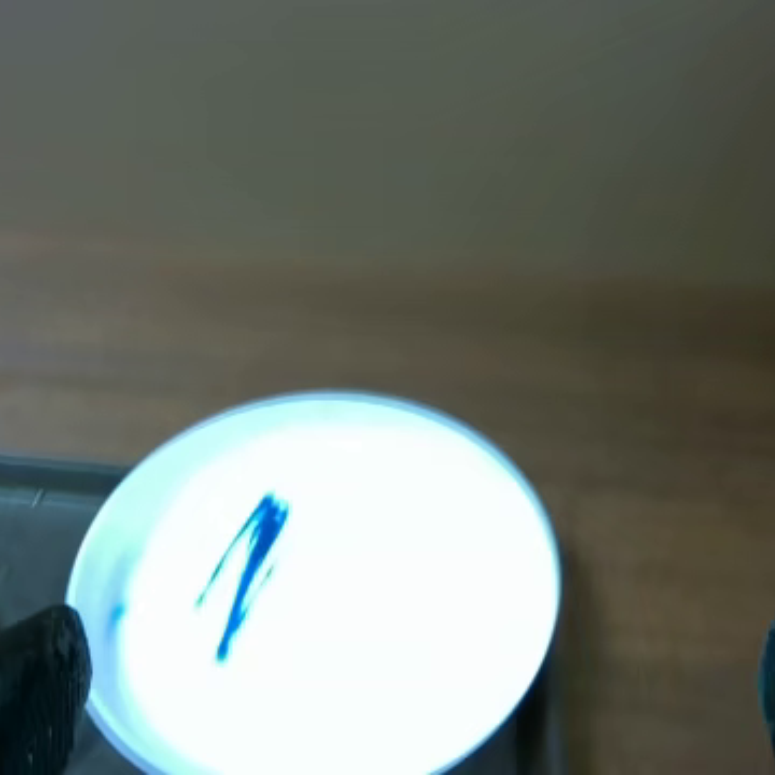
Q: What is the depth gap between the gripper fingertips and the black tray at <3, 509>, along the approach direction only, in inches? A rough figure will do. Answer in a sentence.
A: Only counting the approach direction, the black tray at <3, 509> is forward of the fingertip plane by 8 inches.
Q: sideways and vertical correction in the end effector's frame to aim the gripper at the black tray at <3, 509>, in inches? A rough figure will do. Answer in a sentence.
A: In the gripper's frame, pointing the fingers straight at the black tray at <3, 509> calls for a shift of 8 inches left and 5 inches down.
